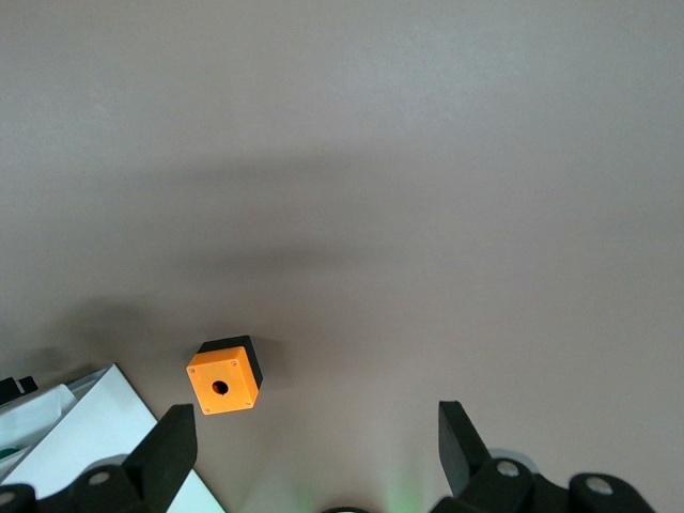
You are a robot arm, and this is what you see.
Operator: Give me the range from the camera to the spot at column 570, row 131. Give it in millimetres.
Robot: Approximately 489 mm.
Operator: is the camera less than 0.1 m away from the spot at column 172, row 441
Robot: No.
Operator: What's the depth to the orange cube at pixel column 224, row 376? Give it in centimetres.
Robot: Approximately 53.9 cm.
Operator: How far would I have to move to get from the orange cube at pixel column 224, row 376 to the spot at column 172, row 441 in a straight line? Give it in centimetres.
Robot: Approximately 43.2 cm.
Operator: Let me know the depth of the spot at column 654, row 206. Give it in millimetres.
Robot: Approximately 514 mm.
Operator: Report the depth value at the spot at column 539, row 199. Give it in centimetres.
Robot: Approximately 51.6 cm.
